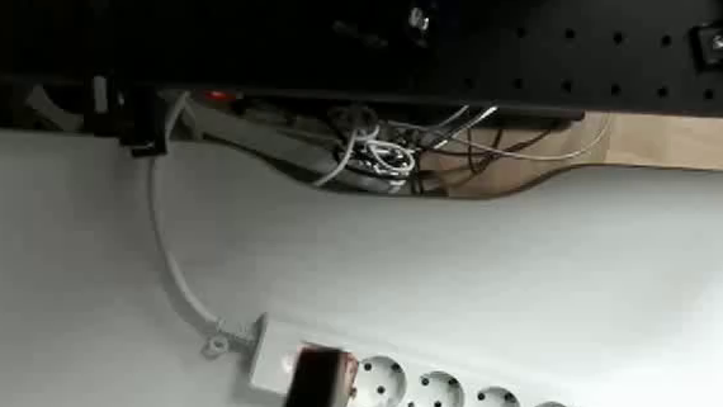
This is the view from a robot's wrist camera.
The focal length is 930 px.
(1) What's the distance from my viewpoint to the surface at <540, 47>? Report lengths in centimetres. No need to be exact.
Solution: 57 centimetres.
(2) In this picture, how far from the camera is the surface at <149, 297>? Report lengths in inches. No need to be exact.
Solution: 25 inches.
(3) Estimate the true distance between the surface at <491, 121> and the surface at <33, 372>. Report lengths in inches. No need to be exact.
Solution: 14 inches.
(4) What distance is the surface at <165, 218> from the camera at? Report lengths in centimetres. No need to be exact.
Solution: 65 centimetres.
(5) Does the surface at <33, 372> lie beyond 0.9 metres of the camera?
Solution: No.
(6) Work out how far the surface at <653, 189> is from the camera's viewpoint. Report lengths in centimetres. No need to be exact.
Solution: 68 centimetres.
